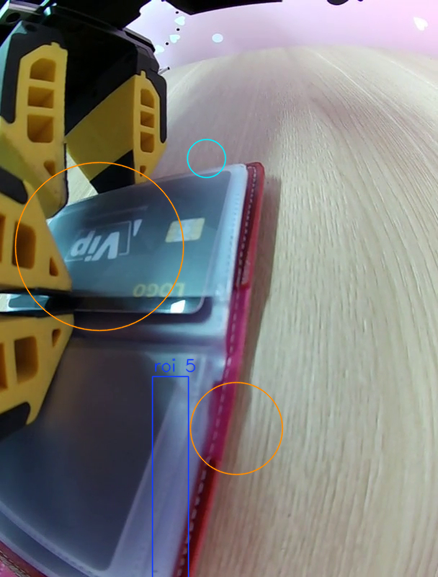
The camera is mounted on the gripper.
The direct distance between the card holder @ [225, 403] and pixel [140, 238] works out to 5.7 cm.
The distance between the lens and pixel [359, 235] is 8.2 cm.
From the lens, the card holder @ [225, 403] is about 6.4 cm away.
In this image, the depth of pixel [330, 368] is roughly 6.3 cm.
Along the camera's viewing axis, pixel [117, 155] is 11.8 cm out.
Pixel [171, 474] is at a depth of 5.5 cm.
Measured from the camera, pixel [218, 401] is 6.4 cm away.
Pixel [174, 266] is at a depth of 8.2 cm.
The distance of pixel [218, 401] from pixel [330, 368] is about 2.6 cm.
